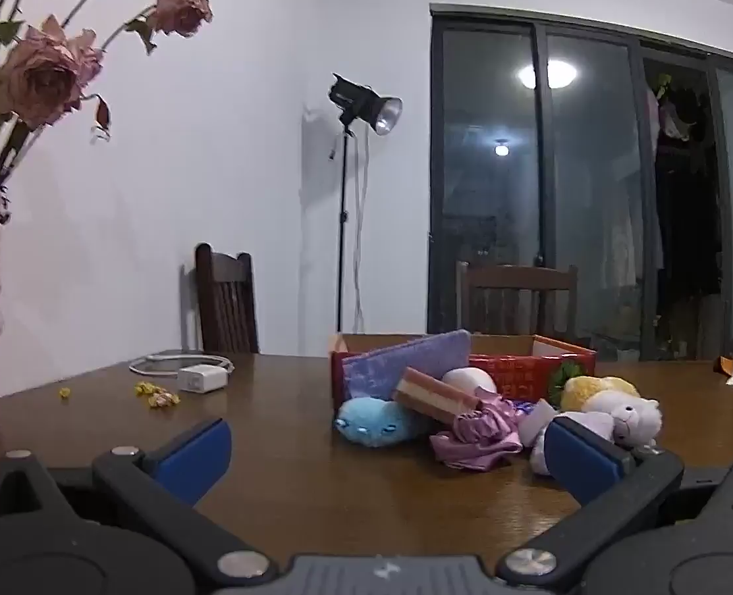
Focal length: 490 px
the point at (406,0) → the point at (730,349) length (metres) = 2.63
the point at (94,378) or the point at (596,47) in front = point at (94,378)
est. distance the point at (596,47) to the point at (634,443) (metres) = 2.59
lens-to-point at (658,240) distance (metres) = 2.24
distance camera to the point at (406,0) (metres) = 2.24
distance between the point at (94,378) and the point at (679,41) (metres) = 3.06
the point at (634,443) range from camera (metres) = 0.39
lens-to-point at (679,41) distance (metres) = 2.10
